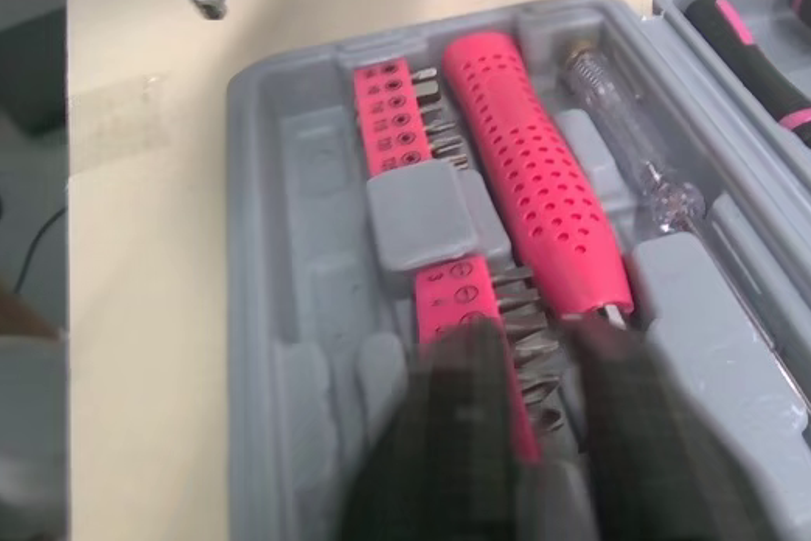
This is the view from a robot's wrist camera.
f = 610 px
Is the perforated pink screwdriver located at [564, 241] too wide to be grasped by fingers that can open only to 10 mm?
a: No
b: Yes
b
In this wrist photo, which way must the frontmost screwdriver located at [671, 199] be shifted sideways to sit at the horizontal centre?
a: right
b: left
b
